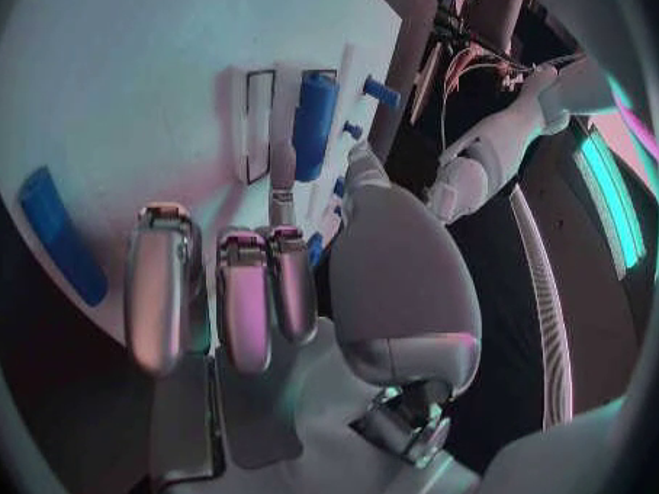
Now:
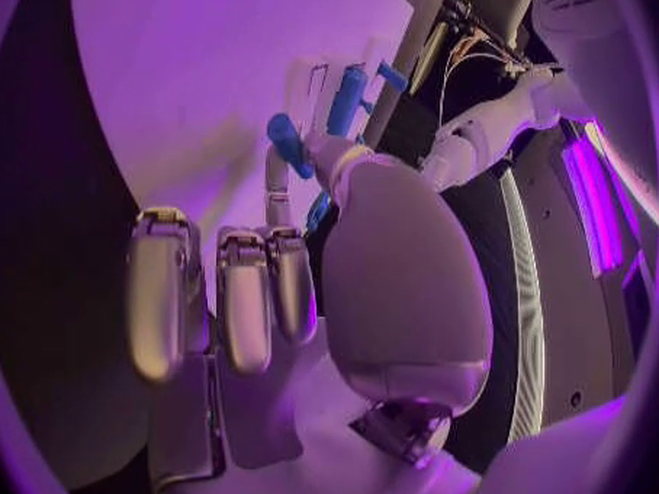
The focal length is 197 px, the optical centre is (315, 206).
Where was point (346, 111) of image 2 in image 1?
[314, 126]
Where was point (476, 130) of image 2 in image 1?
[484, 147]
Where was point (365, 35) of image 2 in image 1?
[339, 40]
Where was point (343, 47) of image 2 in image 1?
[307, 52]
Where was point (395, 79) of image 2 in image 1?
[387, 97]
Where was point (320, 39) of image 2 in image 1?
[266, 39]
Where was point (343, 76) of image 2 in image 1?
[301, 83]
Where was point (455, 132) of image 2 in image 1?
[460, 154]
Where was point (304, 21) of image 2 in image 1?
[234, 13]
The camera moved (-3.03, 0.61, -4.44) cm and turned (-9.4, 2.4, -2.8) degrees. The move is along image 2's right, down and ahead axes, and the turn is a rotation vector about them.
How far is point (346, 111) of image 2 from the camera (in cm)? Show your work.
Same point in image 1: (314, 126)
Lens distortion: too large to triangulate
Estimated depth ≈ 16.2 cm
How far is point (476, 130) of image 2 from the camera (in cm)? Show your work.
Same point in image 1: (484, 147)
Lens distortion: too large to triangulate
Estimated depth ≈ 31.5 cm
